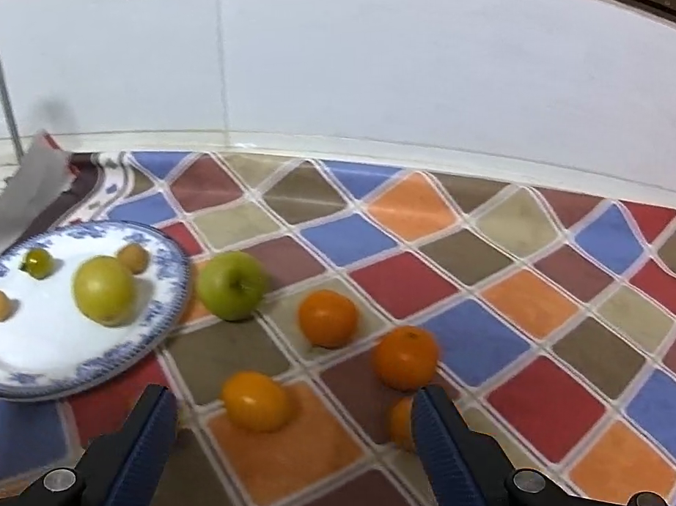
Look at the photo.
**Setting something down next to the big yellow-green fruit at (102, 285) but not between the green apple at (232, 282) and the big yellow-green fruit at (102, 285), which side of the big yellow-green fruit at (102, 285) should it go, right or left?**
Left.

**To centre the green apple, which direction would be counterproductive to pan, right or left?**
Right.

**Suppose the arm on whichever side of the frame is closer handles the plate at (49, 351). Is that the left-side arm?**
Yes.

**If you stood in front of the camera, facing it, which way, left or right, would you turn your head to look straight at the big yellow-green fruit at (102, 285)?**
Right.

